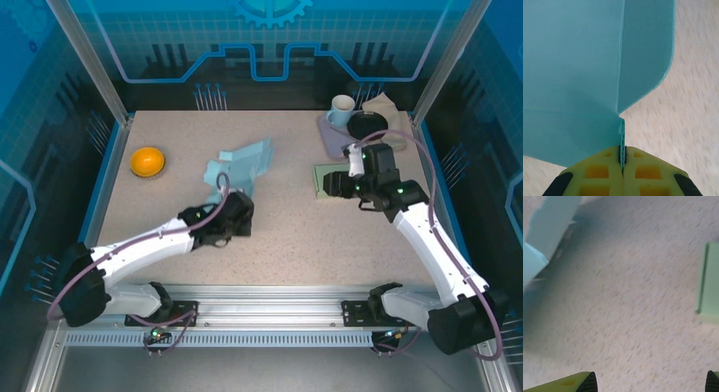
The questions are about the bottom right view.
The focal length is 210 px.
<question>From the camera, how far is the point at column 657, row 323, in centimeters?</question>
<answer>32.2 cm</answer>
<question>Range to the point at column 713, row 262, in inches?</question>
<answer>10.7 in</answer>
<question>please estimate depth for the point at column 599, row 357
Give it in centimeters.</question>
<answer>34.6 cm</answer>
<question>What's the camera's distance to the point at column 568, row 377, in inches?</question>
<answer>3.4 in</answer>
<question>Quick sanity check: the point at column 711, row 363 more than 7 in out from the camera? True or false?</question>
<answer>True</answer>
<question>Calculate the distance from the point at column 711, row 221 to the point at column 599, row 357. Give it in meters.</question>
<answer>0.289 m</answer>
